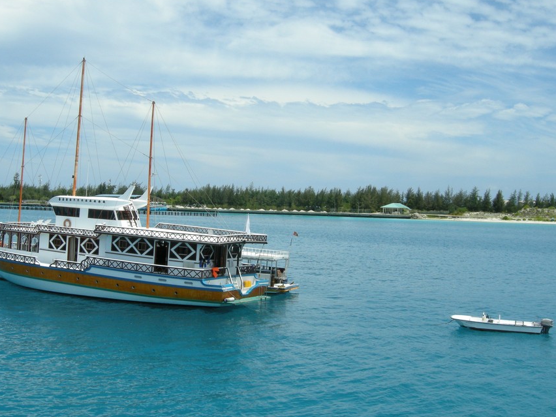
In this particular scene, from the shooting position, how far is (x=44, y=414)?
651 inches

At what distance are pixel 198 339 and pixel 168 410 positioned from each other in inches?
335

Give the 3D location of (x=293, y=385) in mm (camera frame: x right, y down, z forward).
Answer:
(616, 7211, 20332)

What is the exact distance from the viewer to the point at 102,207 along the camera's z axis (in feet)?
117

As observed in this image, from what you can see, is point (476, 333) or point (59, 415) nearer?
point (59, 415)

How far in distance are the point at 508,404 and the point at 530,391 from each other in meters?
2.18

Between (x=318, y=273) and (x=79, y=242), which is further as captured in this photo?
(x=318, y=273)

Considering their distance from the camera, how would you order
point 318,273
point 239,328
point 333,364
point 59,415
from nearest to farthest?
point 59,415 < point 333,364 < point 239,328 < point 318,273

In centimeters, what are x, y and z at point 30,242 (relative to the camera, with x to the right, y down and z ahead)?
(-1902, 262, 3756)

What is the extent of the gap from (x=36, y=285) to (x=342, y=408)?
26.1 meters

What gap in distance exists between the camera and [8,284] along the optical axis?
37.5 metres

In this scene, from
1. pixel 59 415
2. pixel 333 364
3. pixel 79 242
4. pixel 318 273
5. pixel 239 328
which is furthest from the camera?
pixel 318 273

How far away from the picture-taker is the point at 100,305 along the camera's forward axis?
32.0 metres

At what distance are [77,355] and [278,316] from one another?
13.5 m

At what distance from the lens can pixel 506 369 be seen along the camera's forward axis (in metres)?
24.0

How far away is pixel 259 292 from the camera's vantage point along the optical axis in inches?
1340

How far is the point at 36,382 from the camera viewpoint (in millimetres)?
18982

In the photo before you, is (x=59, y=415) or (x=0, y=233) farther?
(x=0, y=233)

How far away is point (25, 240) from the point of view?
3817 cm

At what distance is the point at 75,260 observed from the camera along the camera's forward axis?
35234 mm

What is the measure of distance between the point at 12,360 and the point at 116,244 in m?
13.6

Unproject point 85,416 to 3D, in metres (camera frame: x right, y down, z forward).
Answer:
(-6.47, 6.96, 16.55)

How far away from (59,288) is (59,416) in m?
19.7
